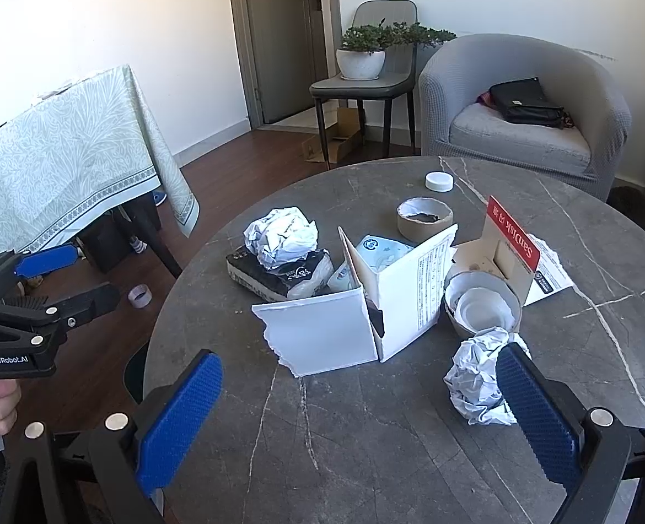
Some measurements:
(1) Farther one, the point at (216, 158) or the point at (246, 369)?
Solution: The point at (216, 158).
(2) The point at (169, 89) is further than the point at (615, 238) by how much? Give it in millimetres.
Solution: Roughly 1509 millimetres.
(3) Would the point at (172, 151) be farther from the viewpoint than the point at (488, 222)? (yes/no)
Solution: Yes.
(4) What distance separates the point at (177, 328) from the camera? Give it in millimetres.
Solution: Roughly 239 millimetres.
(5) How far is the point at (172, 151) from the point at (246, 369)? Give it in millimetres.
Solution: Roughly 2116 millimetres.
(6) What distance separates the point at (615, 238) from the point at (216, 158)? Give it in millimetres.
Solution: Roughly 2119 millimetres.
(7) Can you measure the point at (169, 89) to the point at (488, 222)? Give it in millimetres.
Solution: Roughly 2130 millimetres.
